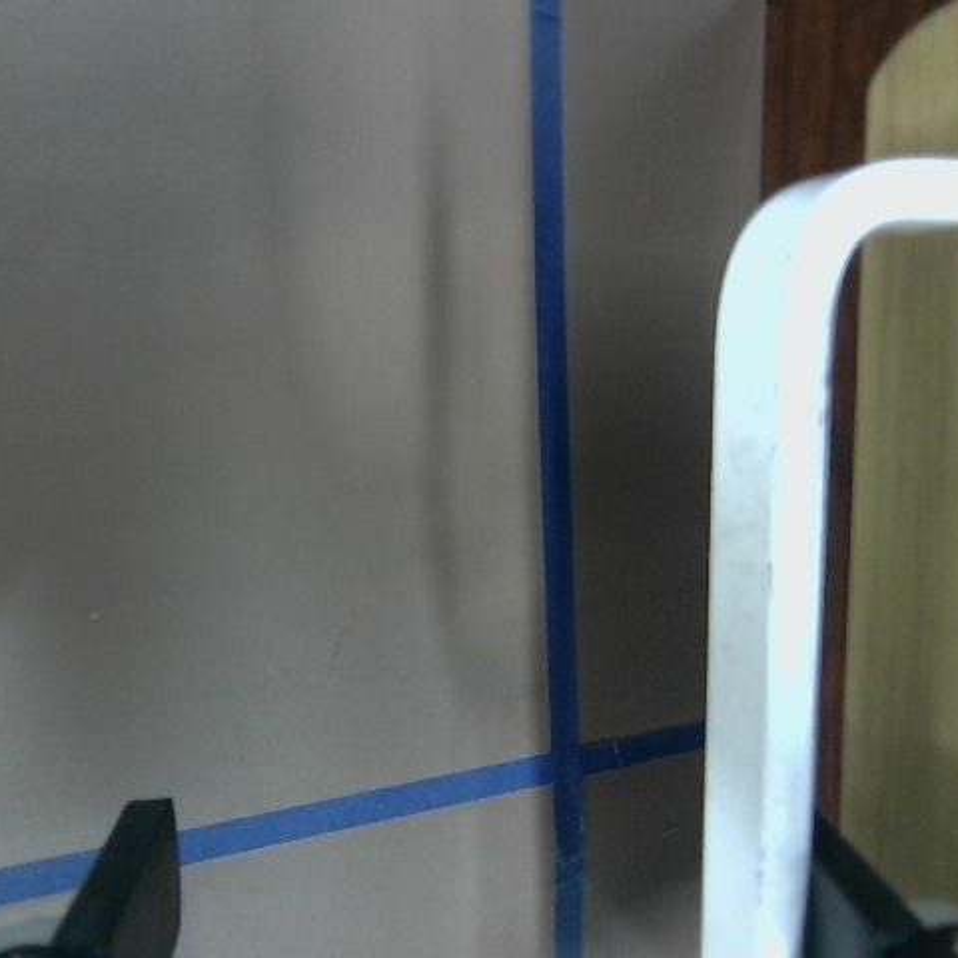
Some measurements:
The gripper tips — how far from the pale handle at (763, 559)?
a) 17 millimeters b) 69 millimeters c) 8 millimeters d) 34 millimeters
b

